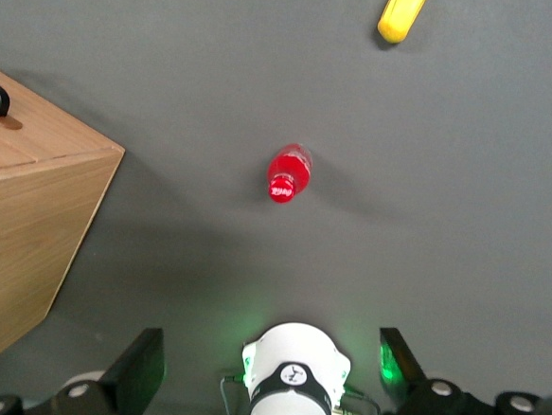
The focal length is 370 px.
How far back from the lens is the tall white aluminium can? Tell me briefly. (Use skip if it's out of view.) skip
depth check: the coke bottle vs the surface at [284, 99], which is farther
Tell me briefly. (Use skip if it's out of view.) The surface at [284, 99], by depth.
